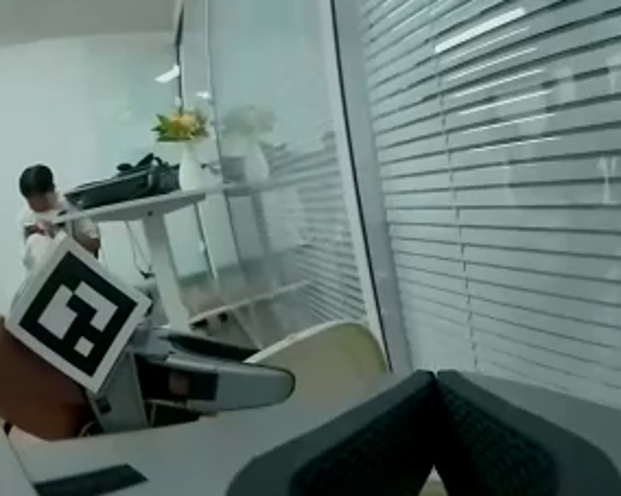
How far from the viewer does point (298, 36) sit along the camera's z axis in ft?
1.73

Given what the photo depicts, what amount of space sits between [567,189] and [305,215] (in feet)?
1.67

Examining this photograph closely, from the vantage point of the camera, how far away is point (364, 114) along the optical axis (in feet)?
1.42

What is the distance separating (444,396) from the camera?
0.310 ft

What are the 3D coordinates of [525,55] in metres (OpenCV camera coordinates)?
(0.165, -0.159, 0.200)

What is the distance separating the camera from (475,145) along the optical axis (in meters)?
0.28

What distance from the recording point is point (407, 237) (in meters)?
0.43

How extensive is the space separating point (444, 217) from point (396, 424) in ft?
1.01

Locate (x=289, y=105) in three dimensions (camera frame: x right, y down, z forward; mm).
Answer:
(-51, -262, 612)

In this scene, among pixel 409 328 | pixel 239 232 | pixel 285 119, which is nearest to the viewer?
pixel 409 328

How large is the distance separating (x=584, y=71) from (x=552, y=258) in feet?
0.55

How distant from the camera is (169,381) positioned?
207mm

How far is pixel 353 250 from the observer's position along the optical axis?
534 millimetres

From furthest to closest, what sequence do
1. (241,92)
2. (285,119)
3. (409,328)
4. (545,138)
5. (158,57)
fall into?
(158,57), (241,92), (285,119), (409,328), (545,138)

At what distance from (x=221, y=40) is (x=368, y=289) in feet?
3.00

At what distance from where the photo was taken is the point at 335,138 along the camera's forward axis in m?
0.50

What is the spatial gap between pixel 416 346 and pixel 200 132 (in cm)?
96.4

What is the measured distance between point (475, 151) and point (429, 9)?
163mm

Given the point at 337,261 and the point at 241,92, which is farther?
the point at 241,92

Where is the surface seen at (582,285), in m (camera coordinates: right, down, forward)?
(0.226, 0.041, 0.219)

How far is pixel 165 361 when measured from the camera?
20.7 cm

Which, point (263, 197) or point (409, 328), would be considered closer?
point (409, 328)

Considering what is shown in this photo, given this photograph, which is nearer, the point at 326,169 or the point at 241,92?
the point at 326,169
